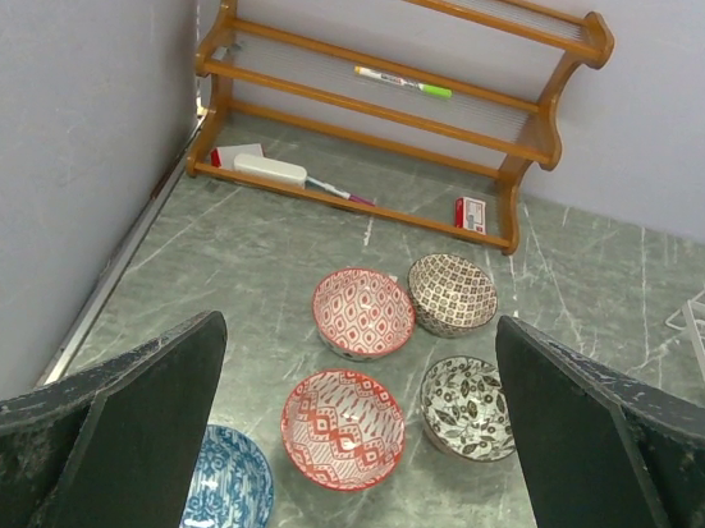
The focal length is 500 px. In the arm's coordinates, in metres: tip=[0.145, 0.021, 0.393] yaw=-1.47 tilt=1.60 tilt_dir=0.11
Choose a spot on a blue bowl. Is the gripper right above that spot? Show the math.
Blue bowl: at (229, 504)
Where the gripper would land: below the picture
Gap right in the picture ≈ -0.033 m
Gap up in the picture ≈ 0.047 m
Picture right, in the arm's axes = (cos(yaw), sin(yaw)) = (cos(-1.47), sin(-1.47)) = (0.101, -0.995)
Picture up, in the arm's axes = (-sin(yaw), cos(yaw)) = (0.995, 0.101)
Move = gap right × picture right + gap up × picture up = -0.033 × (0.101, -0.995) + 0.047 × (0.995, 0.101) = (0.043, 0.038) m
New position = tip + move = (0.145, 0.021) + (0.043, 0.038) = (0.188, 0.059) m
Distance to move = √(0.043² + 0.038²) = 0.057 m
Lined up (within 0.02 m)? 0.057 ≥ 0.02, so no
